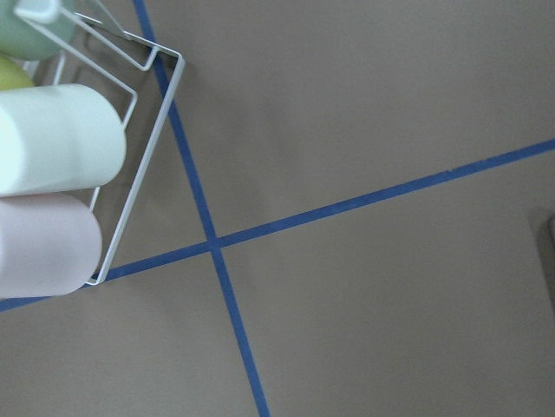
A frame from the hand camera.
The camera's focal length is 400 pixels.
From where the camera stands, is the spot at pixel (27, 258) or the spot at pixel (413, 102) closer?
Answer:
The spot at pixel (27, 258).
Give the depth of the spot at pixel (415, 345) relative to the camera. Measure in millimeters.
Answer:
388 millimeters.
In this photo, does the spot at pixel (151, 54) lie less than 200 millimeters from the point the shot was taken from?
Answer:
No.
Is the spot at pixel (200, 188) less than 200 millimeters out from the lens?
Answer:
No.
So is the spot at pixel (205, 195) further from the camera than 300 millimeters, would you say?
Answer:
Yes.
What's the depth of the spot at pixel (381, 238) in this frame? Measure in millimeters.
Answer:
390 millimeters.
